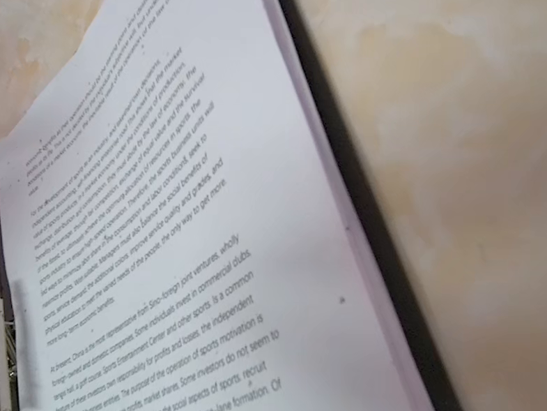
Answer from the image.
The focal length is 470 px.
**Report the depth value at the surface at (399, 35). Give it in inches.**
5.3 in

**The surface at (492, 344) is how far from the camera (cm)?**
10.6 cm

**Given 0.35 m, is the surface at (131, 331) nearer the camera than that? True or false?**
true

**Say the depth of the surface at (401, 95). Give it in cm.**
13.1 cm

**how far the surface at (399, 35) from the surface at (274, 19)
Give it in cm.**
4.5 cm

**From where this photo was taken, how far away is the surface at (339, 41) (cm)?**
14.6 cm

